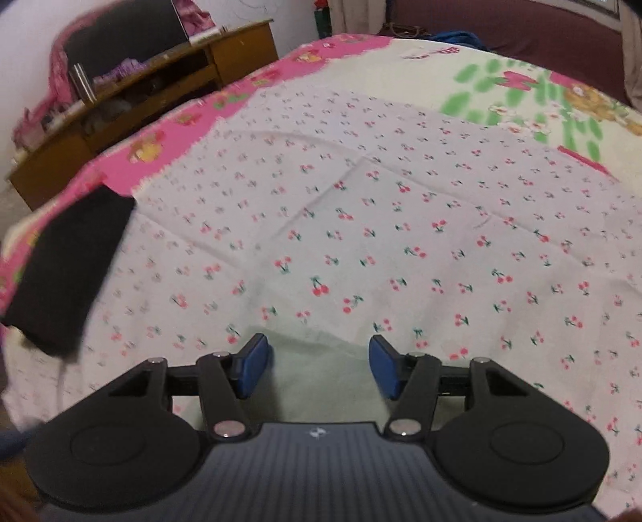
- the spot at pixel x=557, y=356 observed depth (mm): 158
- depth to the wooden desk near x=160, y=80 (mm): 971
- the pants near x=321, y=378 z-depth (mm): 174
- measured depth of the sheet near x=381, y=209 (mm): 278
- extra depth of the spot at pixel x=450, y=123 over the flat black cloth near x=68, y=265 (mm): 92
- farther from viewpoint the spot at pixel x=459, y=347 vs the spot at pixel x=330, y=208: spot at pixel x=330, y=208
